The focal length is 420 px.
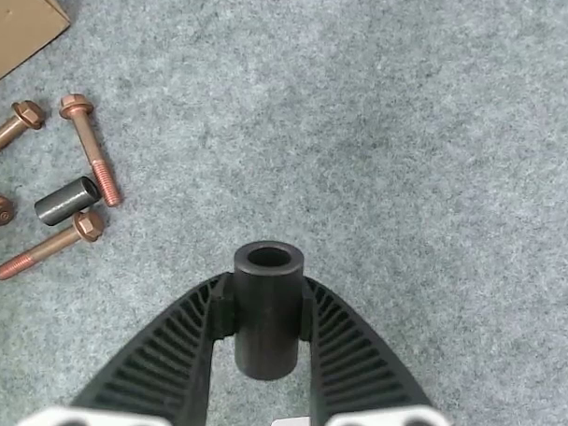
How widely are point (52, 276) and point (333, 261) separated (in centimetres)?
17.7

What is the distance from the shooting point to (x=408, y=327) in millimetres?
244

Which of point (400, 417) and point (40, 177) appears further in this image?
point (40, 177)

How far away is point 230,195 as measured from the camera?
26.4 centimetres

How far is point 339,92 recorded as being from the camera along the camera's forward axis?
0.870ft

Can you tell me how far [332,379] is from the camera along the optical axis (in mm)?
89

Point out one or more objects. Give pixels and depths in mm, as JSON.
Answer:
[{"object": "sleeve", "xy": [267, 325], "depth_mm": 122}]

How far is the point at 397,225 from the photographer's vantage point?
0.252m

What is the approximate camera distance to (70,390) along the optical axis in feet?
0.846

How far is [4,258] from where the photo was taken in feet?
0.894

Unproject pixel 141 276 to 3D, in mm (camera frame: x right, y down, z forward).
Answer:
(-88, 39, 263)

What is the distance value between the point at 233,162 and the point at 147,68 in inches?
3.38

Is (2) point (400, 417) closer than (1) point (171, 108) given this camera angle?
Yes

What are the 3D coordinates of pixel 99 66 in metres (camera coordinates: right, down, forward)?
(-0.122, -0.097, 0.283)

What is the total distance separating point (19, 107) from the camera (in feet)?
0.878

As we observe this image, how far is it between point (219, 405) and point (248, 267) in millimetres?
165

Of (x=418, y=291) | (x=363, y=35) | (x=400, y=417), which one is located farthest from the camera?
(x=363, y=35)

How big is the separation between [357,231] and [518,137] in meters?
0.111
